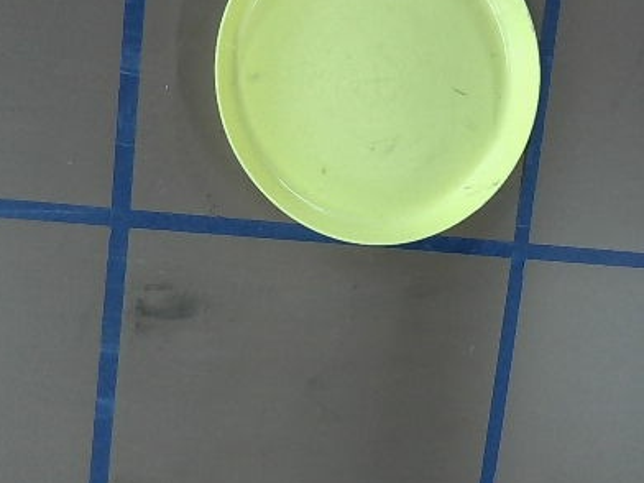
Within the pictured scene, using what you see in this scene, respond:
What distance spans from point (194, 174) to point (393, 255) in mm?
124

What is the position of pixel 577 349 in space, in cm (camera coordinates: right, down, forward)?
(16.5, 7.0, 48.4)

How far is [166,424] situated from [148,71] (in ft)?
0.648

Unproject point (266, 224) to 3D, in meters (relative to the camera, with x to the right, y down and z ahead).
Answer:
(-0.031, -0.010, 0.433)

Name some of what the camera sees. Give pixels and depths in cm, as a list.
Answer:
- yellow plate [377, 69]: 42.9 cm

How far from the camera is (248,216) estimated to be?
1.413ft

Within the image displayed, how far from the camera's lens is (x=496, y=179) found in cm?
44.0

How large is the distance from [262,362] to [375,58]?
186mm

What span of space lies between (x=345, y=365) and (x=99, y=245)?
0.515ft

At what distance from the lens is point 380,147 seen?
1.429 ft

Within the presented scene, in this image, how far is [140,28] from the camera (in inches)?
15.96

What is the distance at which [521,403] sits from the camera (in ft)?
1.581

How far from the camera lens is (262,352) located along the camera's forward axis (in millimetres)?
444

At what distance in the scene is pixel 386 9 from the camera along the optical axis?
1.393 ft

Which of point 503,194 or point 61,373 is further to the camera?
point 503,194

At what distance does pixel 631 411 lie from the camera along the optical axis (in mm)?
499

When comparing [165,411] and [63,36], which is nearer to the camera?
[63,36]
